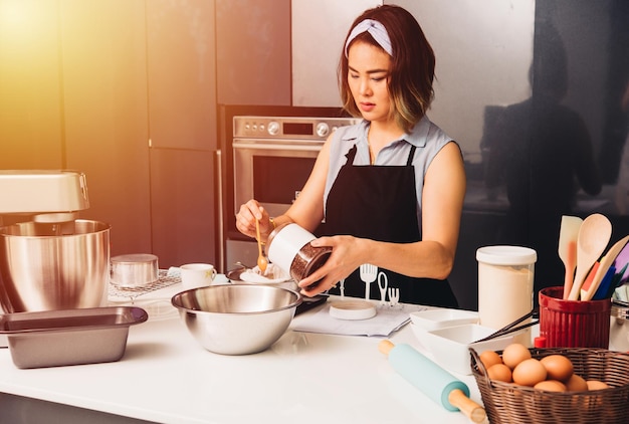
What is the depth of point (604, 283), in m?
1.36
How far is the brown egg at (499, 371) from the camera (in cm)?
112.4
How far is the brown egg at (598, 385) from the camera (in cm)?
109.9
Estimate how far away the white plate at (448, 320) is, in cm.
156.4
